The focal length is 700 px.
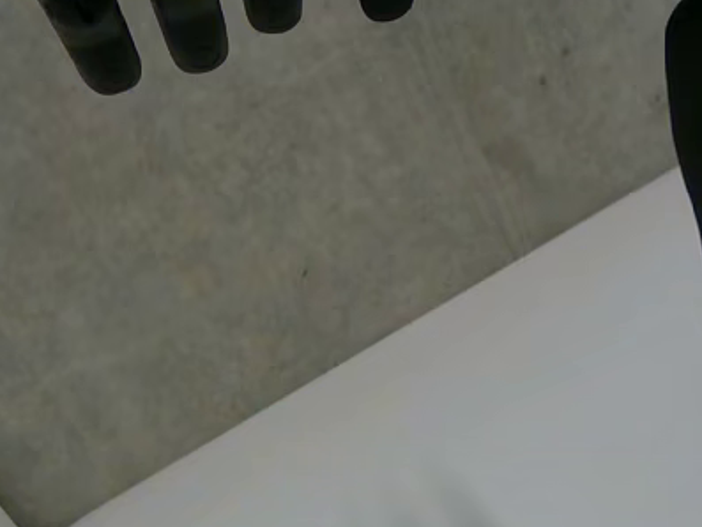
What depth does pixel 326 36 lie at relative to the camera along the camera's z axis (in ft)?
2.179

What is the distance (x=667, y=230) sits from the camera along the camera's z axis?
0.577m

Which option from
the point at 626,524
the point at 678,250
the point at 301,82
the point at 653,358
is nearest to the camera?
the point at 626,524

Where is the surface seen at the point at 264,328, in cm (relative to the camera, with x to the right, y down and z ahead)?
(-8.4, 6.4, 69.6)

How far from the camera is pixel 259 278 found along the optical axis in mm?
689

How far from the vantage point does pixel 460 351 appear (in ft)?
1.919

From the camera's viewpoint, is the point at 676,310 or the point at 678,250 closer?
the point at 676,310

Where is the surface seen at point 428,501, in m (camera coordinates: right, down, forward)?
(0.045, 0.138, 0.395)

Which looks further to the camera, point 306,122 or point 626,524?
point 306,122

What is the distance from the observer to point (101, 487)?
2.275ft

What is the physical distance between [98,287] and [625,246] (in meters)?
0.484

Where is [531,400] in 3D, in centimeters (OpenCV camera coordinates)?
(11.7, 8.9, 43.8)

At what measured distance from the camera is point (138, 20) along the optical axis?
63.8 cm

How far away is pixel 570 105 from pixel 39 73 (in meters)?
0.506

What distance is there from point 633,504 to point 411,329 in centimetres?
40.7

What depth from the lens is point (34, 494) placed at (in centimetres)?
68.4

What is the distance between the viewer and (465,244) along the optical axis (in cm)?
71.8

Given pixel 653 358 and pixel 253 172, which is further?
pixel 253 172

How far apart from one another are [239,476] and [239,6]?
416 millimetres

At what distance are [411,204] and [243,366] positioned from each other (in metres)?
0.234

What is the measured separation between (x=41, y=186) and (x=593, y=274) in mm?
494

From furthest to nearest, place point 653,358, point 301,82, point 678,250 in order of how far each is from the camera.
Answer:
1. point 301,82
2. point 678,250
3. point 653,358

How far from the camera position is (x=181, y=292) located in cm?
67.9
